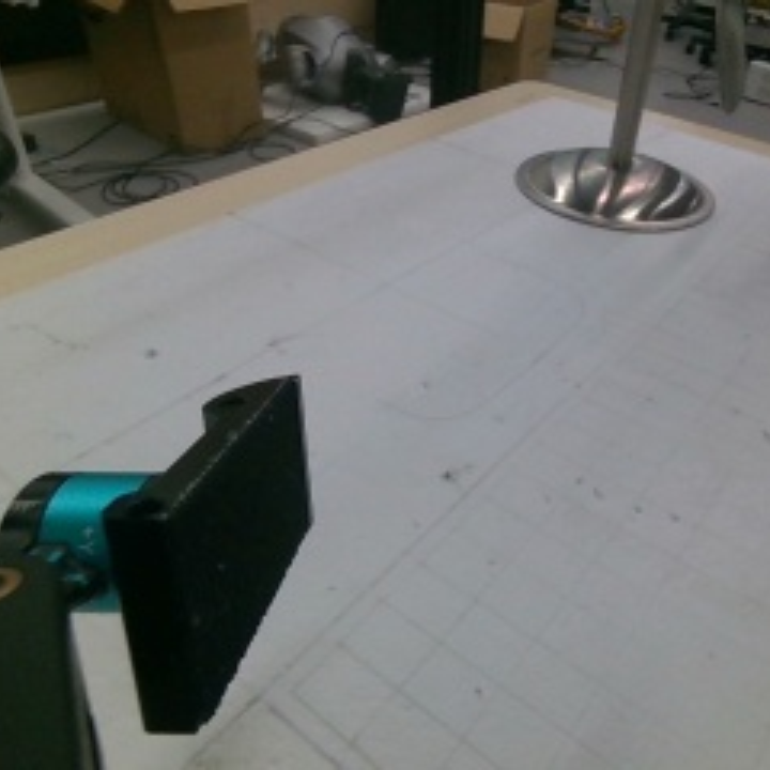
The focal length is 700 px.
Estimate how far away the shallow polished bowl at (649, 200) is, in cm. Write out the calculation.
Physical size ≈ 14.4 cm
Opposite edges: (517, 173), (710, 206)
Apparent size = √((710 − 517)² + (206 − 173)²) = 196 px
Distance from the camera = focal length × physical size ÷ apparent size = 700 × 14.4 ÷ 196 = 51.4 cm
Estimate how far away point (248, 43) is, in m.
2.088
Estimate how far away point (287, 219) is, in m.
0.439
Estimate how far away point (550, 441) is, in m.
0.299
